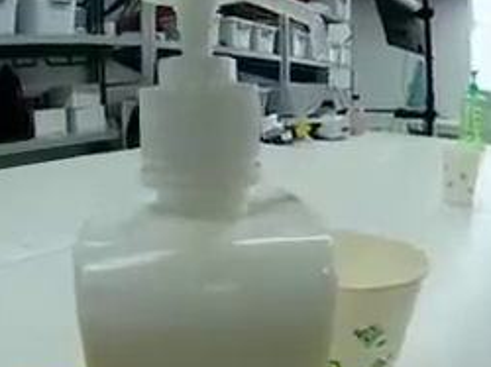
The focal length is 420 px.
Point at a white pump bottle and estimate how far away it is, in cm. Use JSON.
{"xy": [207, 283], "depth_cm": 7.9}
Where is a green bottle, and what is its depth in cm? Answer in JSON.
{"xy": [472, 101], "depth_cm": 112.8}
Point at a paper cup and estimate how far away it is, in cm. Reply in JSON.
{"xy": [381, 273], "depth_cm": 19.0}
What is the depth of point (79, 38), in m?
2.240
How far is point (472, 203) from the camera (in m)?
0.559
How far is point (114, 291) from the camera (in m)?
0.079
